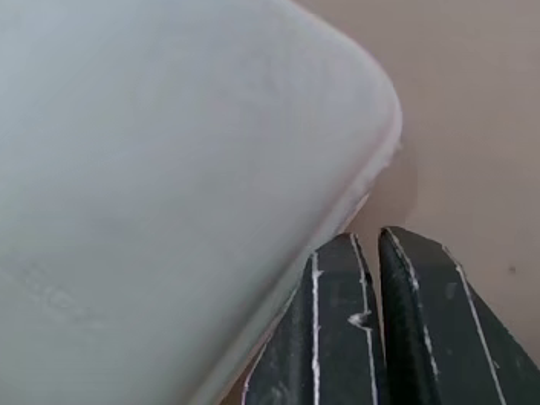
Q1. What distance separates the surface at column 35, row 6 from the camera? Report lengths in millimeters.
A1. 114 millimeters.

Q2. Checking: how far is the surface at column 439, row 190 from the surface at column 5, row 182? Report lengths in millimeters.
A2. 78 millimeters.

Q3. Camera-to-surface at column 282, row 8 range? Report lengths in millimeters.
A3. 121 millimeters.

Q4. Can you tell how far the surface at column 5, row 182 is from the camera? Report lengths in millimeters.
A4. 98 millimeters.

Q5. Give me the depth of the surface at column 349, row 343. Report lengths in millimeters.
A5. 66 millimeters.

